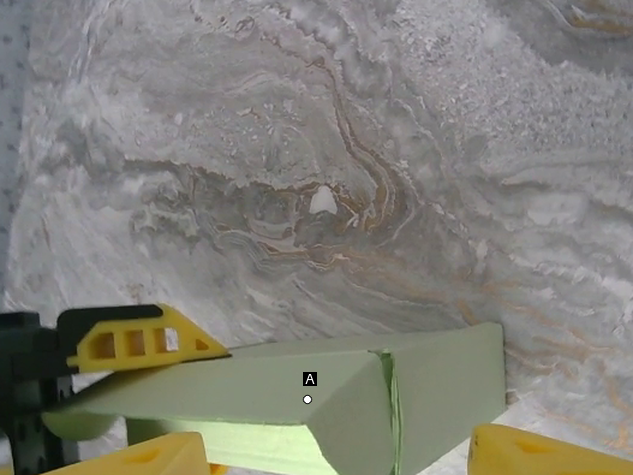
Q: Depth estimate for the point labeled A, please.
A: Roughly 12.8 cm.
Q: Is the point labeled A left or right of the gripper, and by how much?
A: That's 0.7 cm to the left.
